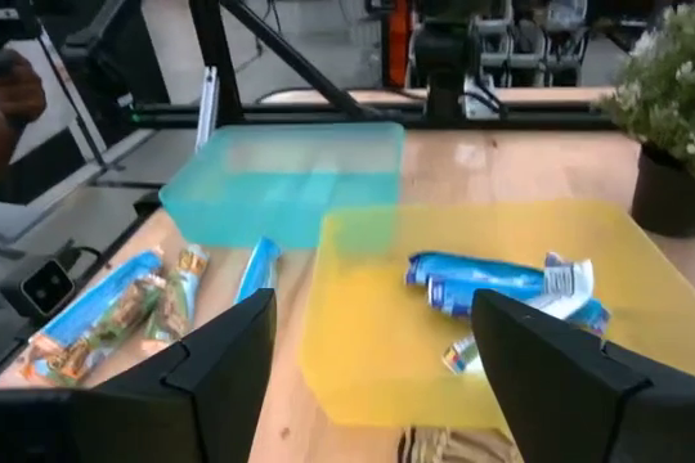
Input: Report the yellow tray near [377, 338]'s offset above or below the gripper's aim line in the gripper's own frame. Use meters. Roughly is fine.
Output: down: 0.15
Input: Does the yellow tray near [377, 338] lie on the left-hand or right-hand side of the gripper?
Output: right
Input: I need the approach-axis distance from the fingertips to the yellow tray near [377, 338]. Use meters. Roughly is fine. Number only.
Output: 0.20
